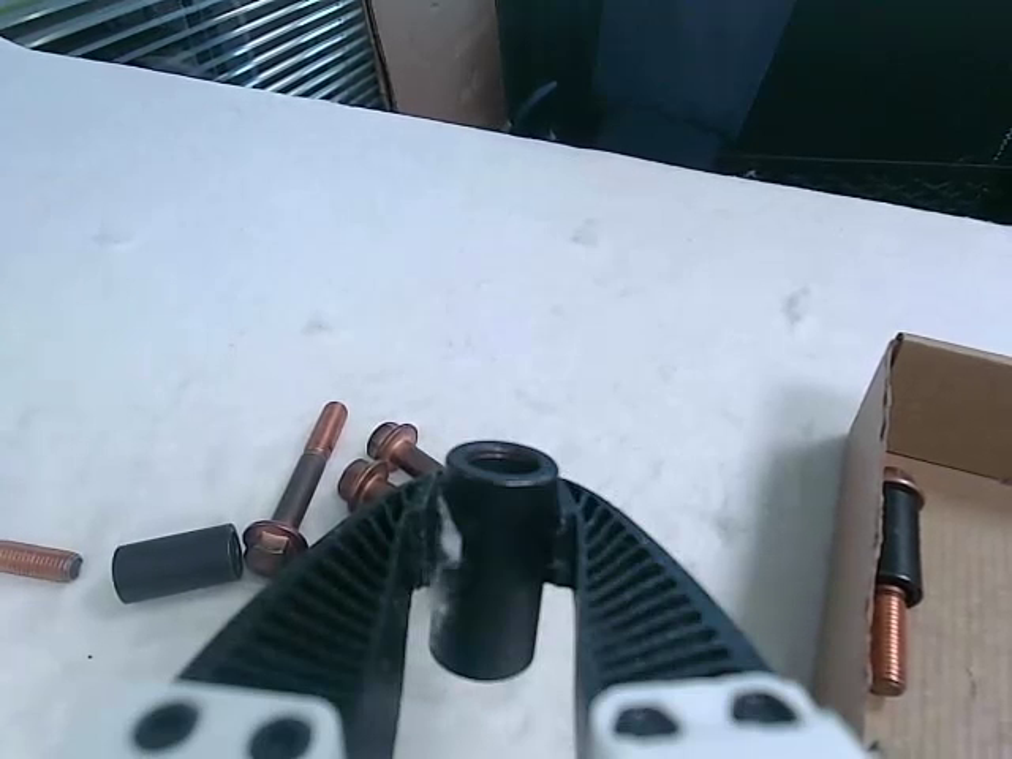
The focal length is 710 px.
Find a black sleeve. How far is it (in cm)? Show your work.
Position in the image: (498, 555)
Edge pixels: (489, 679), (506, 443)
Size in the image = √((506 - 489)² + (679 - 443)²) = 237 px
Actual size ≈ 4.4 cm
Distance from the camera = focal length × actual size / size in the image = 710 × 4.4 / 237 = 13.2 cm
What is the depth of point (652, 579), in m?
0.105
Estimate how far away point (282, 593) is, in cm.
9.9
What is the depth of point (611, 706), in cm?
7.5
